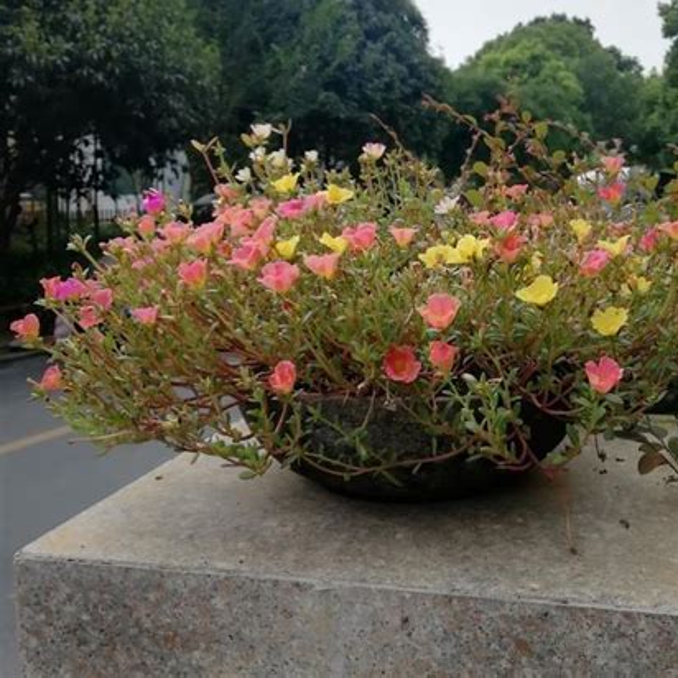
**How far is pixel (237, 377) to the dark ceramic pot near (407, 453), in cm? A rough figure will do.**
About 15 centimetres, straight-line.

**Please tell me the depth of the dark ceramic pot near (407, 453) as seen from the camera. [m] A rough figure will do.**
Looks like 1.10 metres.

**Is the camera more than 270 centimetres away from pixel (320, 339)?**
no

